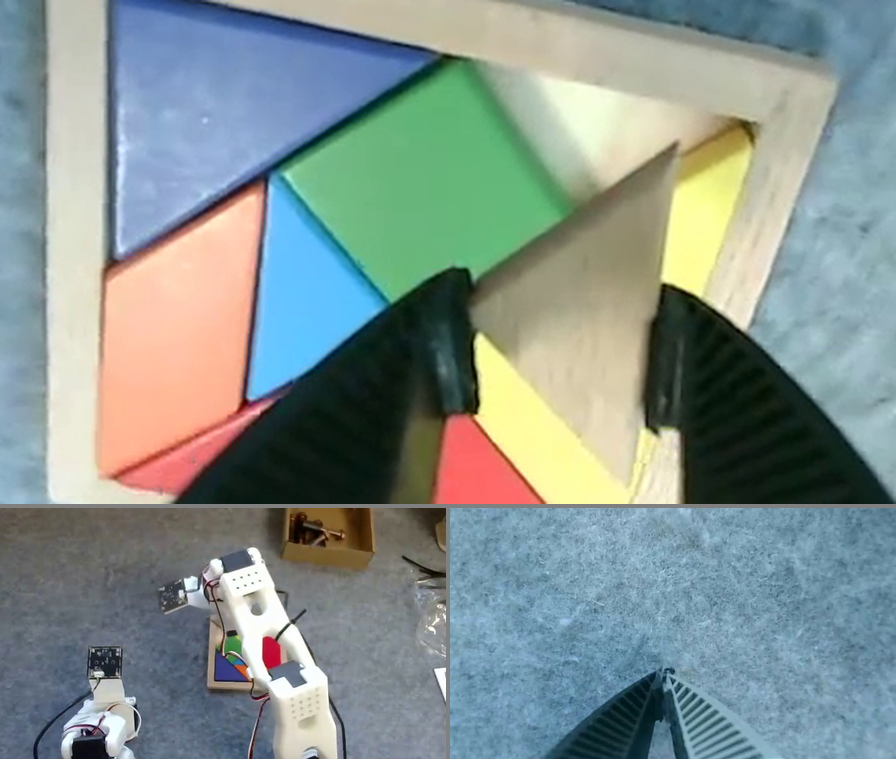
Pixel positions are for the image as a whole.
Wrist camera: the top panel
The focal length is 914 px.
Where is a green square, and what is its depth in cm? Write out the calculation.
Pixel: (421, 181)
Edges: (344, 246), (515, 128)
Span in the image = √((515 − 344)² + (246 − 128)²) = 208 px
Actual span ≈ 3.5 cm
Distance = focal length × actual span / span in the image = 914 × 3.5 / 208 = 15.4 cm
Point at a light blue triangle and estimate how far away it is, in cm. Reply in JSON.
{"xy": [308, 289], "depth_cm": 15.6}
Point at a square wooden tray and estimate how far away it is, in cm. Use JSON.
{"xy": [76, 157], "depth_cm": 14.8}
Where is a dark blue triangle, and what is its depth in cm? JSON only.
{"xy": [206, 106], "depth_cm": 14.3}
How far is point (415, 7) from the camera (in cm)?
13.7
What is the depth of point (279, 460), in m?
0.089
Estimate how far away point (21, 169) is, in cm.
15.7
